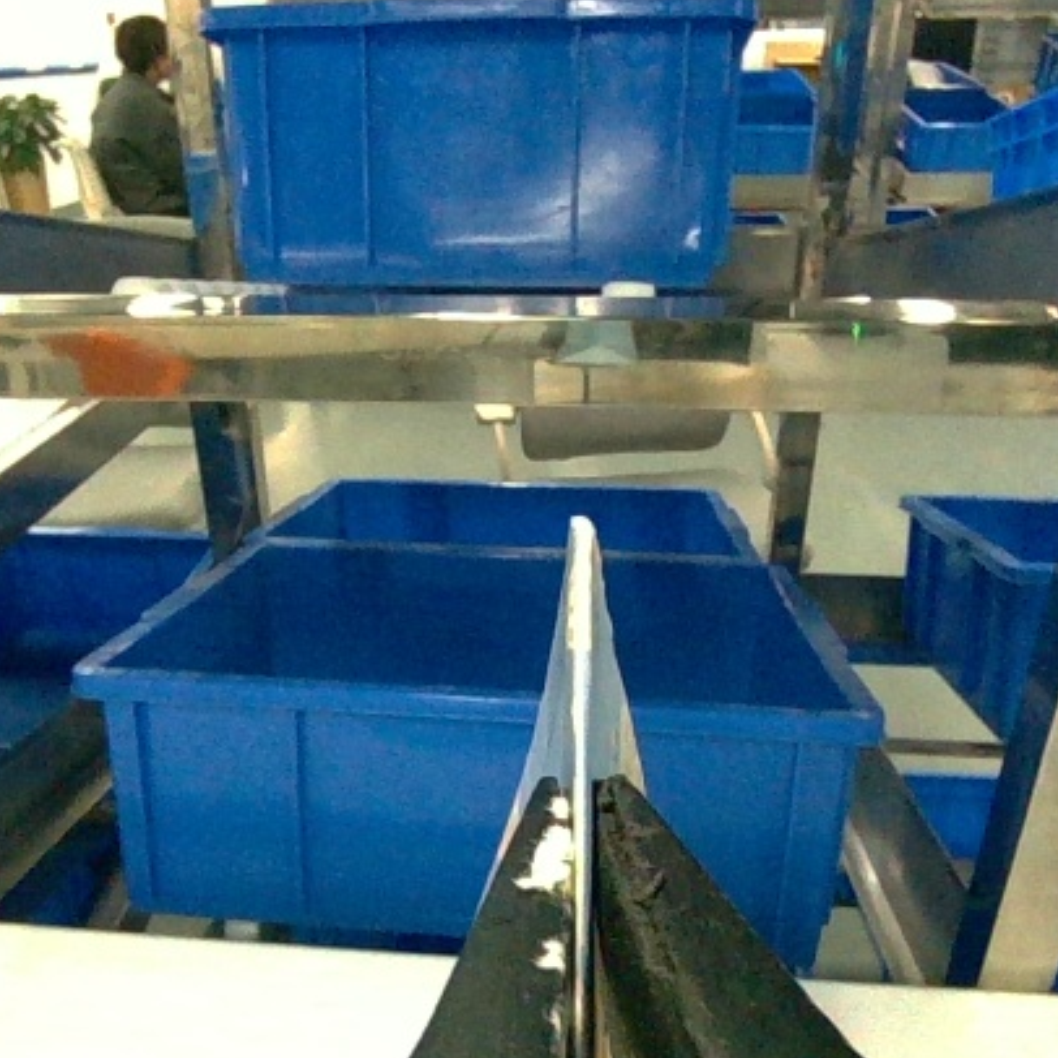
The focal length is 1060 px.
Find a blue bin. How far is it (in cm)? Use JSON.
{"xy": [459, 142], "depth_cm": 66.6}
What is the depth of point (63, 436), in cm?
89.8
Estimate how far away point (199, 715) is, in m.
0.618
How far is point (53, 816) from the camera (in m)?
0.825
